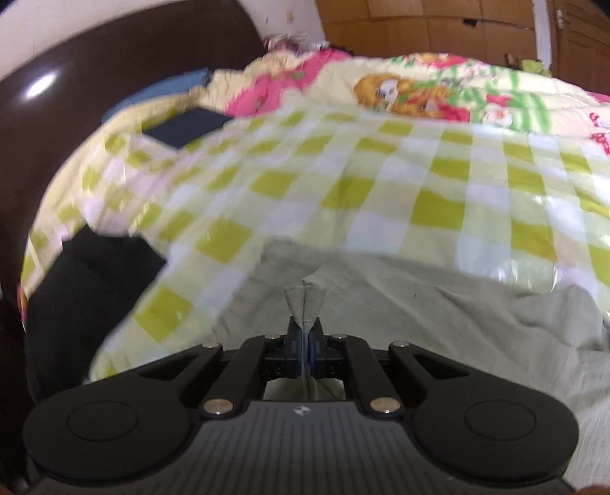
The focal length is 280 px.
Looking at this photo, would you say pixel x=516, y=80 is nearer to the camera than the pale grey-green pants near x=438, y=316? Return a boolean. false
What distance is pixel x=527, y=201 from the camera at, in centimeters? 26.6 centimeters
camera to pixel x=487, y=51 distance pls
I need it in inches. 50.7 inches
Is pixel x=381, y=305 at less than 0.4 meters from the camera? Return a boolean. true
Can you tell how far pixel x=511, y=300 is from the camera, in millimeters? 193 millimeters
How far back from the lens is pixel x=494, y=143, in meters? 0.374 meters
